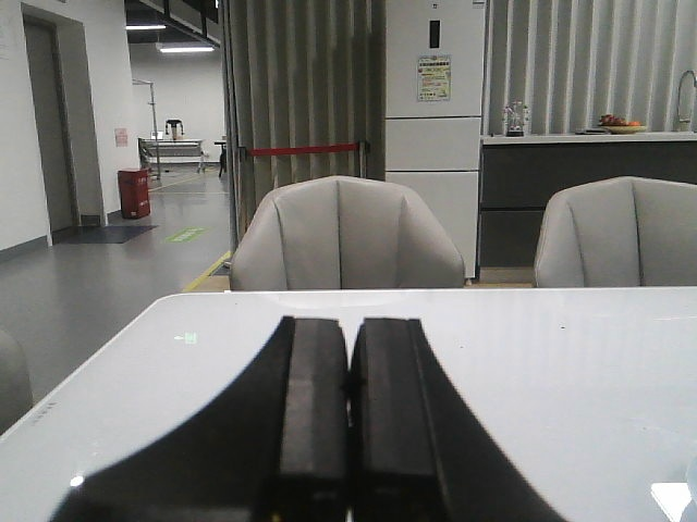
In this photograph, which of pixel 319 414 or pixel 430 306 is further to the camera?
pixel 430 306

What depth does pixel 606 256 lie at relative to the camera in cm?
106.8

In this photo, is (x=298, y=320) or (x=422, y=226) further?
(x=422, y=226)

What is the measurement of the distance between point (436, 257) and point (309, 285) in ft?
0.914

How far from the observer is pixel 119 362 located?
26.23 inches

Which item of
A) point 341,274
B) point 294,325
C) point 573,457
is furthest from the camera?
point 341,274

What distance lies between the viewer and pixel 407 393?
0.088m

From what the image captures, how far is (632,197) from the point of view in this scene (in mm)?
1102

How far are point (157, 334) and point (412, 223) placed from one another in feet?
1.955

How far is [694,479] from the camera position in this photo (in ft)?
1.357

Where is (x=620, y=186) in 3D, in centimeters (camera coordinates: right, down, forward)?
(55.9, -10.4, 111.1)

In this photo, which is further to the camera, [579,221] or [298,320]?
[579,221]

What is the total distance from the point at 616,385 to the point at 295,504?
1.981ft

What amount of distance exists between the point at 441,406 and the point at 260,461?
0.100ft

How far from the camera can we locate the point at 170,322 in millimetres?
803

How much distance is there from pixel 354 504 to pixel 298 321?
44 millimetres

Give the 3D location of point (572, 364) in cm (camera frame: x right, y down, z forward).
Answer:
(26.4, 15.2, 63.6)

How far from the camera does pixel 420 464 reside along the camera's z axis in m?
0.073

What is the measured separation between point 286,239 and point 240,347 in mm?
469

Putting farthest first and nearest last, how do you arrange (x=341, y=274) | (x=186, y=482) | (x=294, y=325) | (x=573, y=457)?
1. (x=341, y=274)
2. (x=573, y=457)
3. (x=294, y=325)
4. (x=186, y=482)

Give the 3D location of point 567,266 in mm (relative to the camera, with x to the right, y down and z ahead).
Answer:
(419, 58, 1029)

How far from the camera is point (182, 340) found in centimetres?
73.4

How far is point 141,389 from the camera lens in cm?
59.4
